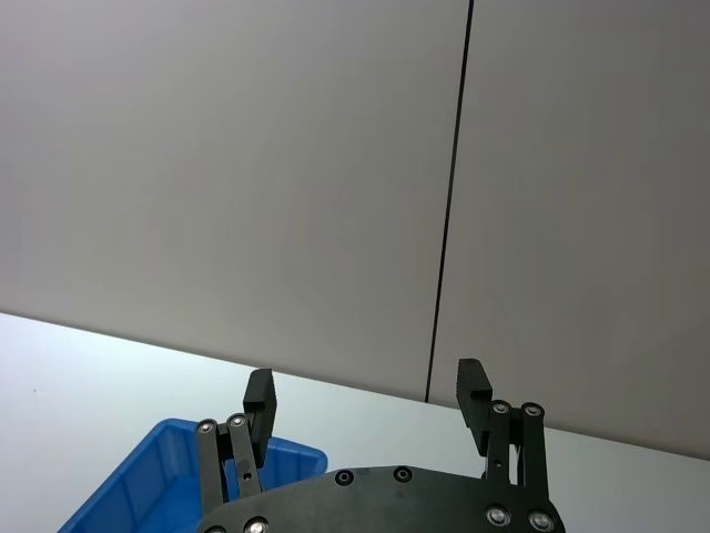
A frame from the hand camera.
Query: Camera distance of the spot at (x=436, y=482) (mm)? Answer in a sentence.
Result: The spot at (x=436, y=482) is at a depth of 111 mm.
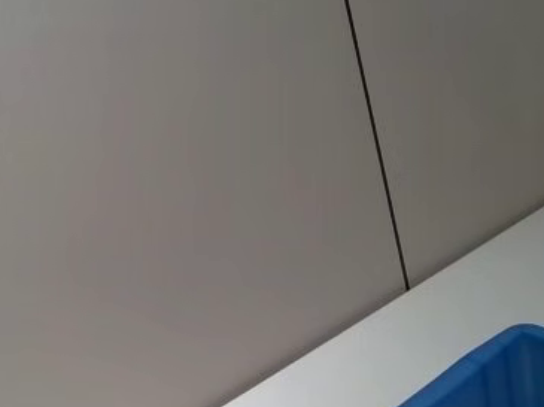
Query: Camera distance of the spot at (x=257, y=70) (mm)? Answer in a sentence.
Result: The spot at (x=257, y=70) is at a depth of 486 mm.
